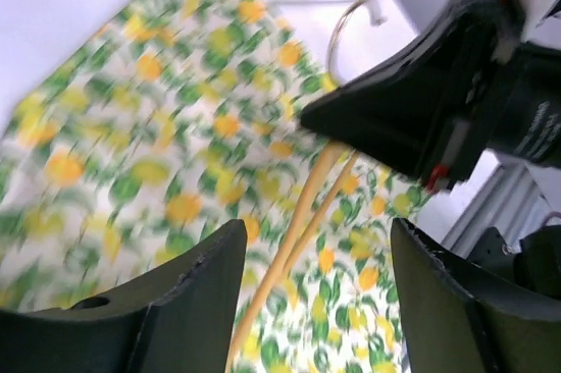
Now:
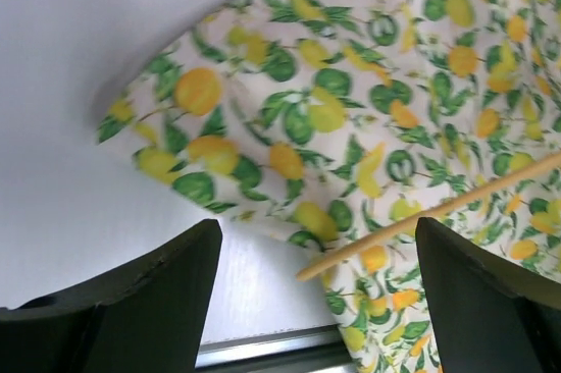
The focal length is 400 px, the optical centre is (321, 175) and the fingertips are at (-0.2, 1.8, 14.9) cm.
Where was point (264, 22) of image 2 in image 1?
out of view
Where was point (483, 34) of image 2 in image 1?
[185, 172]
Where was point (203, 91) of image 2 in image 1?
out of view
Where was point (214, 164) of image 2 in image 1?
out of view
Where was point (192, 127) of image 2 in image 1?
out of view
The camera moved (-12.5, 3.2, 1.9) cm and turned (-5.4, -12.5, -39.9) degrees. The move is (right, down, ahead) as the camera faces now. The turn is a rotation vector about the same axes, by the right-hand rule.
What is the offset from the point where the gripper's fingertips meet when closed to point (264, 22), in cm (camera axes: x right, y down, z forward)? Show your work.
In image 1: out of view, so can't triangulate
Estimated depth ≈ 21.7 cm
Right of the camera = (x - centre x) * depth / focal length = (264 - 321) * 21.7 / 400 = -3.1 cm
Down from the camera = (y - centre y) * depth / focal length = (22 - 175) * 21.7 / 400 = -8.3 cm
From the fingertips = (right, down, depth) - fingertips = (-3.1, -8.3, 21.7) - (-0.2, 1.8, 14.9) = (-2.9, -10.1, 6.8) cm
Between the fingers? no
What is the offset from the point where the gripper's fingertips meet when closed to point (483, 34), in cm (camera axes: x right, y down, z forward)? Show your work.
In image 1: (185, 172)
Lens distortion: small
Without the rotation = (185, 172) rotated by (5.4, 12.5, 39.9) degrees = (314, 82)
Disparity in x = 314 - 483 = -169 px
Pixels from centre = 314 - 321 = -7 px
Depth = (focal length * move right - pixels from centre * move ahead) / disparity = (400 * (-12.5) - (-7) * 1.9) / (-169) = (-5000 - (-13.3)) / (-169) = -4986.7 / (-169) = 29.5 cm
Right of the camera = (x - centre x) * depth / focal length = (483 - 321) * 29.5 / 400 = 11.9 cm
Down from the camera = (y - centre y) * depth / focal length = (34 - 175) * 29.5 / 400 = -10.4 cm
From the fingertips = (right, down, depth) - fingertips = (11.9, -10.4, 29.5) - (-0.2, 1.8, 14.9) = (12.1, -12.2, 14.6) cm
Between the fingers? no
